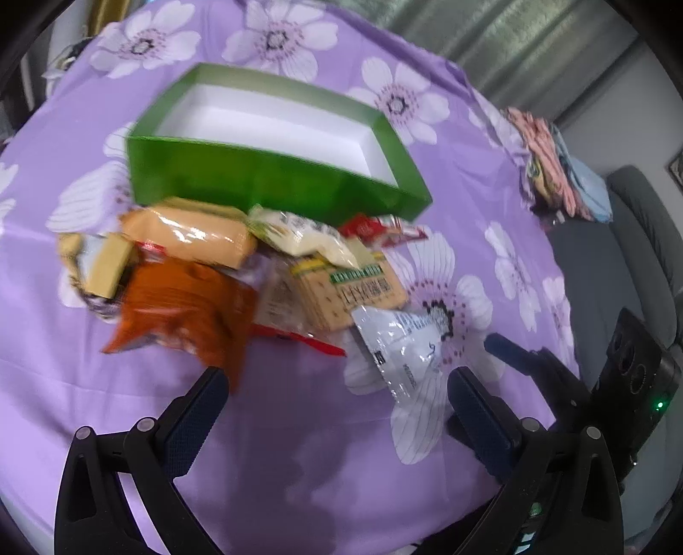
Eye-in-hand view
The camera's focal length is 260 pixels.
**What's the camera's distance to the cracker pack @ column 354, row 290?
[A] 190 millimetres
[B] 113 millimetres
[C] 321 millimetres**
[A]

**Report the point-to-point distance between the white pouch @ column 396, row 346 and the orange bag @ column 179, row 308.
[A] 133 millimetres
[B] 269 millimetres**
[A]

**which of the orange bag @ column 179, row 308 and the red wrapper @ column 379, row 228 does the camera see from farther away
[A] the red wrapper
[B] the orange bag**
[A]

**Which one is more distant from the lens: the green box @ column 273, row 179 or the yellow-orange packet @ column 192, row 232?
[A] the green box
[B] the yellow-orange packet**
[A]

